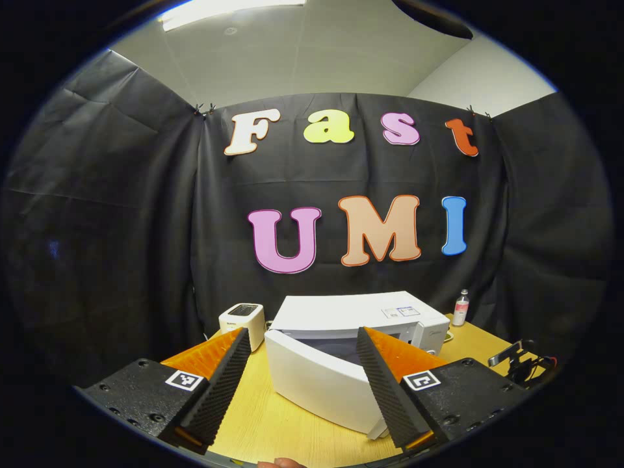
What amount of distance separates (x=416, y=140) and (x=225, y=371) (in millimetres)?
1110

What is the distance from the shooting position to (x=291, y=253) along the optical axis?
32.02 inches

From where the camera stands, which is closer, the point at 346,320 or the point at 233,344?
the point at 233,344

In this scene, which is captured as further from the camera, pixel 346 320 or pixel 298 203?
pixel 298 203

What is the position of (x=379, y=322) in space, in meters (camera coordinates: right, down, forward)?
(0.152, 0.219, 0.403)

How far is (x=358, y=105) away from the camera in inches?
33.73

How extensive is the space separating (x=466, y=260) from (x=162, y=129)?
1.539 metres

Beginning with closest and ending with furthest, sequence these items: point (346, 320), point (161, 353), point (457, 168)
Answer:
1. point (346, 320)
2. point (161, 353)
3. point (457, 168)

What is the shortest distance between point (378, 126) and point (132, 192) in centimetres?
109.8

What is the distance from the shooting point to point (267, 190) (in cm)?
83.3

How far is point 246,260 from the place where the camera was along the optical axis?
2.692ft

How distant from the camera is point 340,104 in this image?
867mm

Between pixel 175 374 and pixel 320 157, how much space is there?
903 millimetres

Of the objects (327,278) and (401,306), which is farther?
(327,278)

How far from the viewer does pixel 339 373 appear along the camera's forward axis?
0.764ft

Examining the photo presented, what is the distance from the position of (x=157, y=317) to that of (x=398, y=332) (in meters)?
0.822

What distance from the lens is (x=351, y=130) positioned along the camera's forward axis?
84.5 cm

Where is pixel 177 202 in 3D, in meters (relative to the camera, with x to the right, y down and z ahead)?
(-0.581, -0.160, 0.760)

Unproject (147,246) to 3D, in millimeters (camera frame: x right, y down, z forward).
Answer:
(-613, 47, 596)

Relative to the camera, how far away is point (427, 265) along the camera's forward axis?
2.550 feet

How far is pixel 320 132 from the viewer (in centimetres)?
85.2

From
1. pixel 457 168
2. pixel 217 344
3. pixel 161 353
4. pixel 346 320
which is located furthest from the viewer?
pixel 457 168

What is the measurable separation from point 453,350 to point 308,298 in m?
0.571
